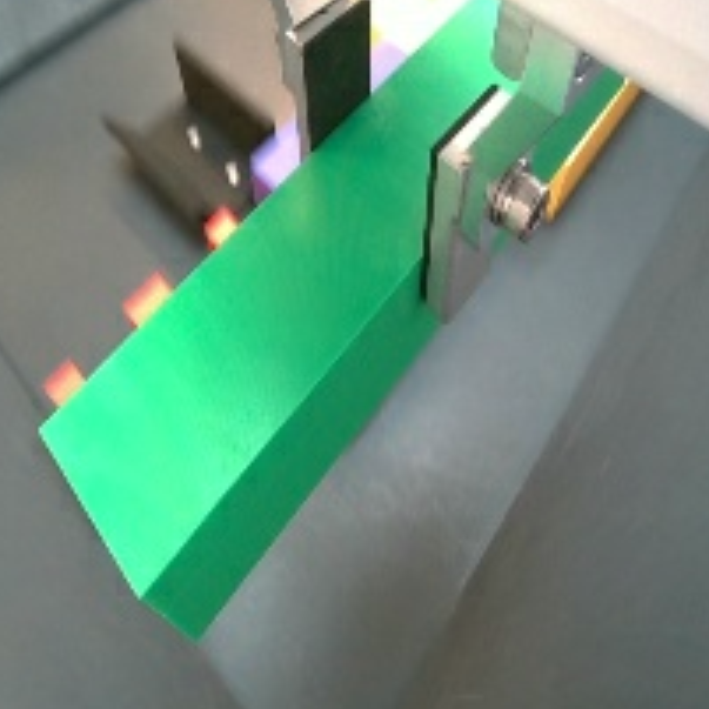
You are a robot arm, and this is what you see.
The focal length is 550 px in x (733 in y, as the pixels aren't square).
I'd like to know which is nearer the camera: the surface at (294, 382) or the surface at (559, 252). -> Out of the surface at (294, 382) and the surface at (559, 252), closest to the camera is the surface at (294, 382).
From this vantage point, how far off is the surface at (195, 587)? -> From the lens, the surface at (195, 587) is about 11.3 cm away.
closest to cam between the surface at (89, 15) and the surface at (449, 273)? -> Between the surface at (89, 15) and the surface at (449, 273), the lens is nearest to the surface at (449, 273).
